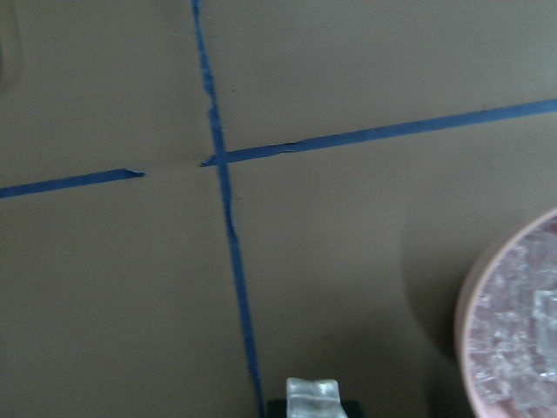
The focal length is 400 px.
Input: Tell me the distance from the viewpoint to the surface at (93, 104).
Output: 37.5 centimetres, roughly.
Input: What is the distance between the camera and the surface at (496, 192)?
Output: Depth: 33.9 centimetres.
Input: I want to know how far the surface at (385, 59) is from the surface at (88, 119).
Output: It comes to 27.5 centimetres.
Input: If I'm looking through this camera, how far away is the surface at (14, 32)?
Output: About 38.1 centimetres from the camera.
